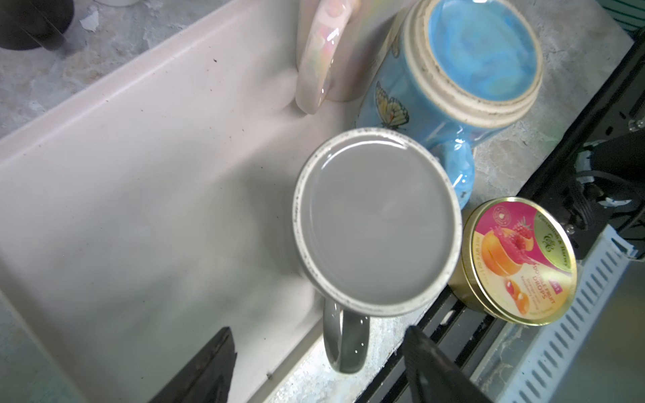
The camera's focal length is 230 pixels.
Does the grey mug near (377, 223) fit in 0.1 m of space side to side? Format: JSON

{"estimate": true}

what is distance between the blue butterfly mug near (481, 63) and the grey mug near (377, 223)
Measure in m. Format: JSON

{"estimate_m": 0.102}

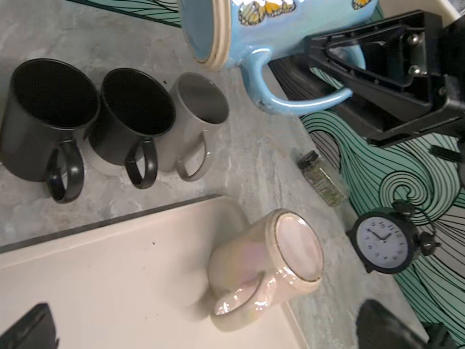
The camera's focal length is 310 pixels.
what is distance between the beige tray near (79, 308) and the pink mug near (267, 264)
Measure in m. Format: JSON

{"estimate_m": 0.186}

